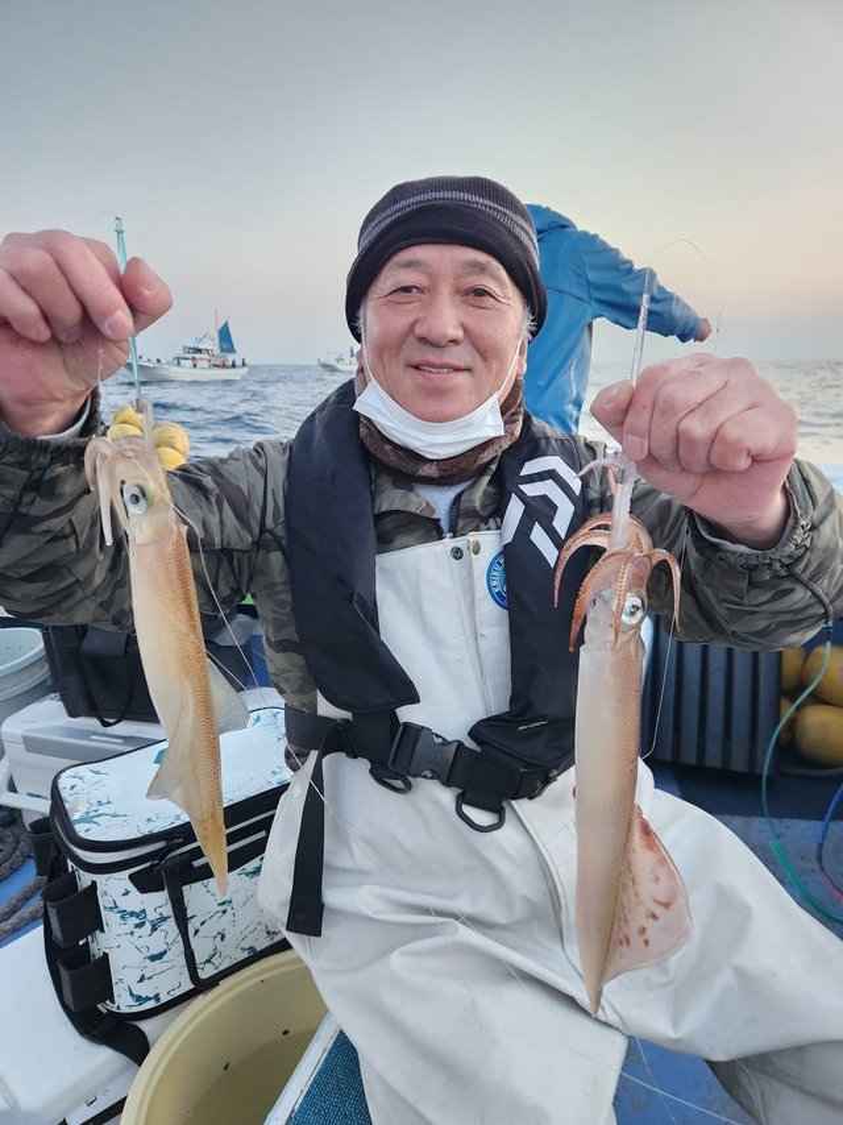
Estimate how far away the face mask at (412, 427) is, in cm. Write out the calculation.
Opposite edges: (353, 408), (513, 379)
Real size ≈ 15.7 cm
Size in pixels = √((513 - 353)² + (408 - 379)²) = 163 px
Focal length ≈ 750 px
Depth = focal length × real size / size in pixels = 750 × 15.7 / 163 = 72.2 cm
